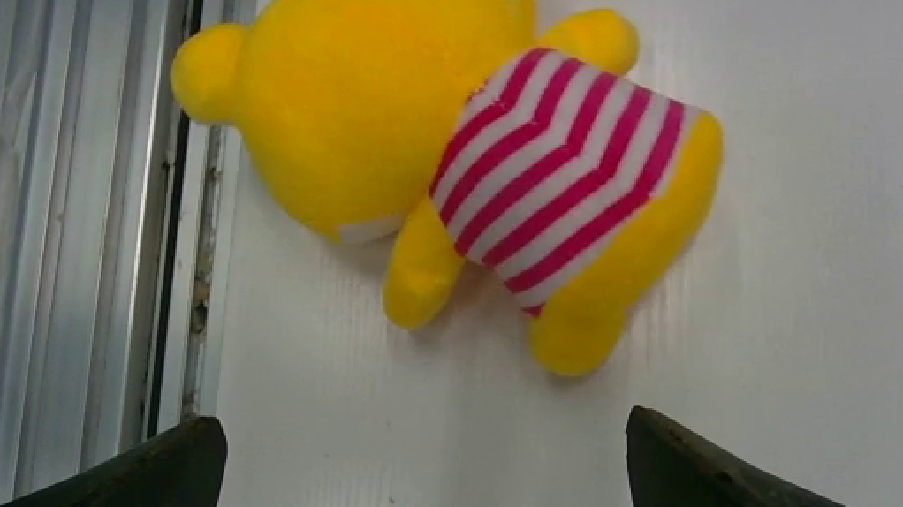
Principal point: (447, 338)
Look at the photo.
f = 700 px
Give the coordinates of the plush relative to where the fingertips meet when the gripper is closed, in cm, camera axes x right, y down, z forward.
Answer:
(-1.0, -9.3, 6.4)
